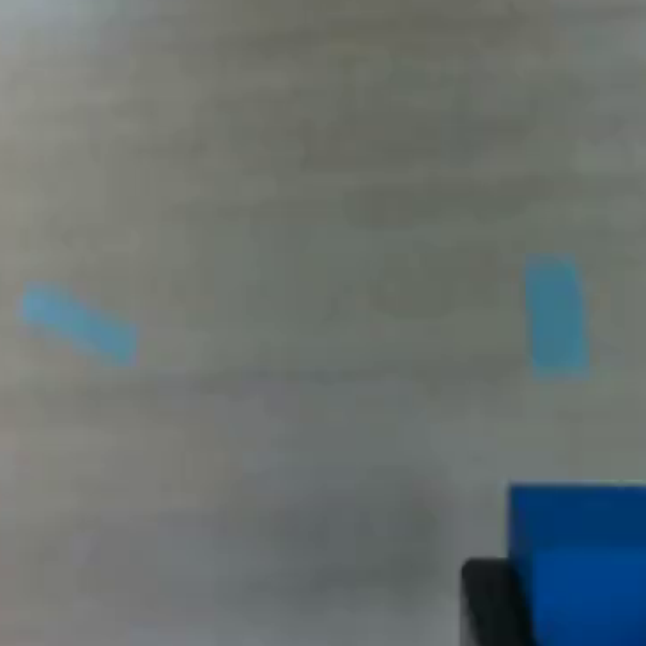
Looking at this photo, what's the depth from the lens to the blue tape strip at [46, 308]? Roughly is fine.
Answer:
8in from the camera.
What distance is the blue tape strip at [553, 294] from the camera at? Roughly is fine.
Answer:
I'd estimate 8in.
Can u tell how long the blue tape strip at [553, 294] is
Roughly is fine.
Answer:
It's about 1in long.
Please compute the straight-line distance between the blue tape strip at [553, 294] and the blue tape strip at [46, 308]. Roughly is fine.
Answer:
Close to 4in.
